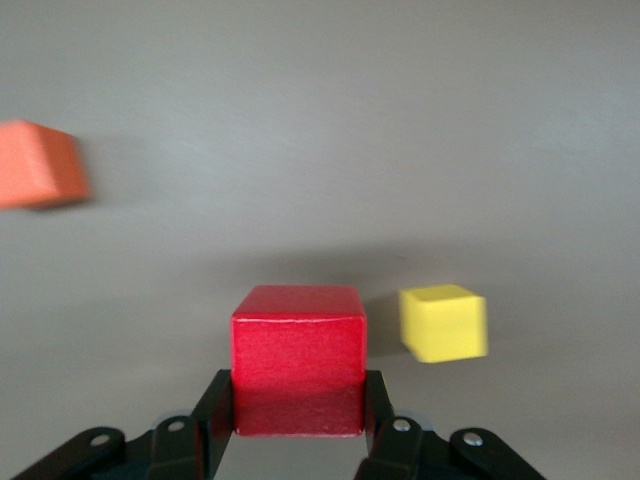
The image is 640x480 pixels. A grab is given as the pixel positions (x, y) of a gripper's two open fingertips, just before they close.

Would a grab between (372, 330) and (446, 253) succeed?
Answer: No

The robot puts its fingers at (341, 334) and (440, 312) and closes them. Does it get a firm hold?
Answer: No

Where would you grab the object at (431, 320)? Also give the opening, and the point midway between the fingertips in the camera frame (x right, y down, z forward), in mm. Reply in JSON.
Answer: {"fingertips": [[401, 356], [474, 281]], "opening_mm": 87, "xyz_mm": [95, 62, 320]}

